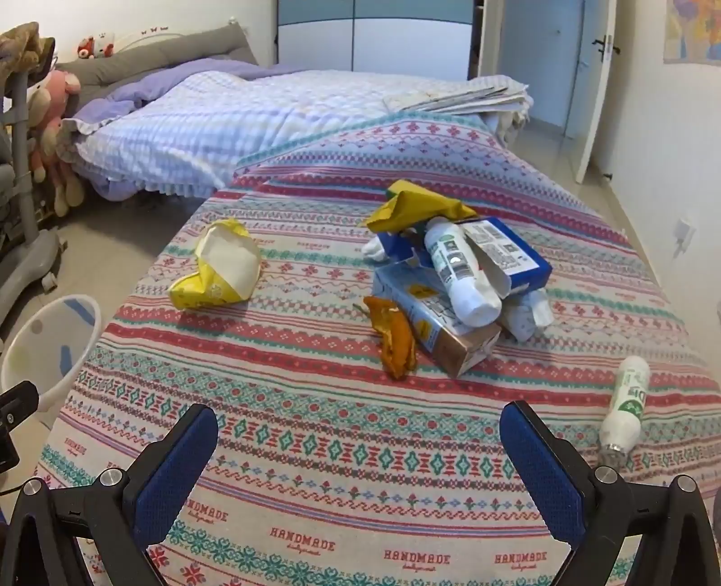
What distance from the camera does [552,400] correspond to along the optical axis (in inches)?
8.78

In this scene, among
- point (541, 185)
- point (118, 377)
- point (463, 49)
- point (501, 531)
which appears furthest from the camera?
point (463, 49)

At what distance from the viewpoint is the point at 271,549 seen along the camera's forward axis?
0.137 metres

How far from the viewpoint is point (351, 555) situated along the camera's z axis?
139mm

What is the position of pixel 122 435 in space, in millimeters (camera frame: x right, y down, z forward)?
(-188, 109, 174)

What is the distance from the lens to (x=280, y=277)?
12.58 inches

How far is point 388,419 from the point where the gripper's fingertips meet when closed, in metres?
0.102

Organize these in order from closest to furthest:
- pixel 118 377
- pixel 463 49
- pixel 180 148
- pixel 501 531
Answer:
pixel 501 531
pixel 118 377
pixel 180 148
pixel 463 49

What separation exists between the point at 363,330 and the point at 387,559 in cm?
19.0

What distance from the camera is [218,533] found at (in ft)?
0.453

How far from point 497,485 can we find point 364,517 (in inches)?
3.83

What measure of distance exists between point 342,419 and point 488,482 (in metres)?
0.118

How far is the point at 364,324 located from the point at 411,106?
1.097 ft

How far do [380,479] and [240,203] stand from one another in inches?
15.94

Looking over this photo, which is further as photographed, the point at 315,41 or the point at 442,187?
the point at 315,41

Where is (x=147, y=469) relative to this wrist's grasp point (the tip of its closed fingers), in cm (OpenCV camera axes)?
(-5.8, 1.0, -7.0)

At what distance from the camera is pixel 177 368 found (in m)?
0.227

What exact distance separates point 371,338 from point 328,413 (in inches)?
3.17

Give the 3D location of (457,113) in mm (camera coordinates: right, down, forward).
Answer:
(148, -274, 377)

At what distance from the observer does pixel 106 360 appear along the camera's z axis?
0.220 metres

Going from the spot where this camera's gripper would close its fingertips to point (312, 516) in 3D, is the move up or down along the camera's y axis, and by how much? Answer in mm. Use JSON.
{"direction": "down", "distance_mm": 102}

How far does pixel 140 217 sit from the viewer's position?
1.086 metres

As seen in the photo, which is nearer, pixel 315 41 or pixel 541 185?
pixel 541 185

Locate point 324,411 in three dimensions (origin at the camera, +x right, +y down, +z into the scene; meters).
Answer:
(-0.025, 0.083, 0.216)

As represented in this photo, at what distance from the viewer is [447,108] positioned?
0.376 m

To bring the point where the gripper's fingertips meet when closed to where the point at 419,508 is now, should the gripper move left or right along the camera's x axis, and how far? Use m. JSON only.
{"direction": "right", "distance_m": 0.040}

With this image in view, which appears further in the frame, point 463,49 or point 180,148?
point 463,49
